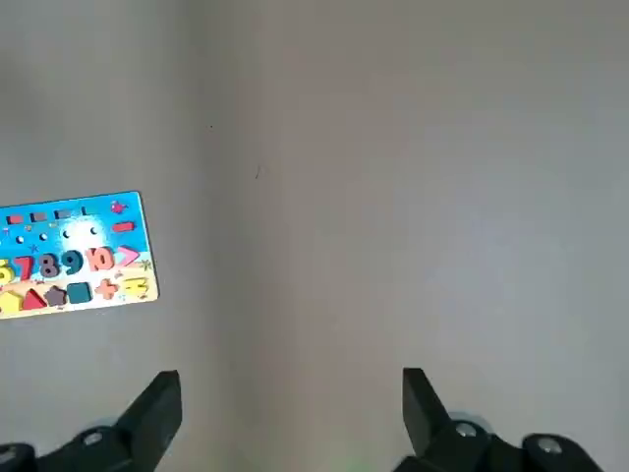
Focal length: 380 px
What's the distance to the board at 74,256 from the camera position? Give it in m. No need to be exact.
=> 0.61 metres
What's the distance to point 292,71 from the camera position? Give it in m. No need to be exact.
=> 0.57 metres
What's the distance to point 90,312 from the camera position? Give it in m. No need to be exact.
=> 0.63 metres
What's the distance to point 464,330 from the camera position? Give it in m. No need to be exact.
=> 0.63 metres
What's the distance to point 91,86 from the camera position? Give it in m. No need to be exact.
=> 0.57 metres
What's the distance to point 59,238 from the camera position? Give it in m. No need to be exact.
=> 0.60 metres
